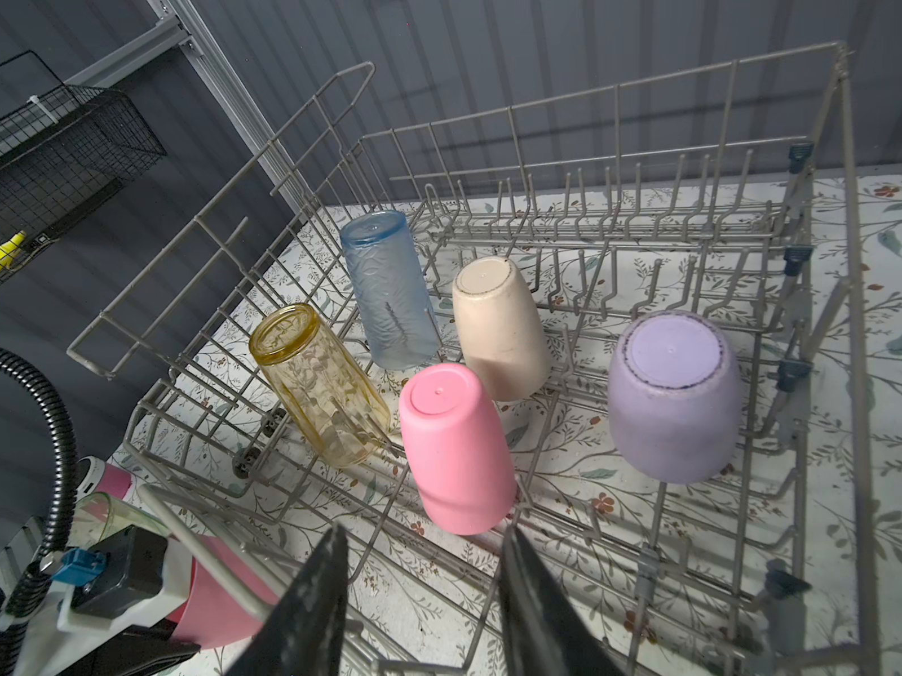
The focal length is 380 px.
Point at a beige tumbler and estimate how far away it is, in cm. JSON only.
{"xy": [497, 320], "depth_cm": 29.4}
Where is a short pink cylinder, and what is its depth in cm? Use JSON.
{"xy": [452, 428], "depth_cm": 24.0}
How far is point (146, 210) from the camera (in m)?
0.679
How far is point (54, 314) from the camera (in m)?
0.596
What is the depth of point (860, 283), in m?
0.174
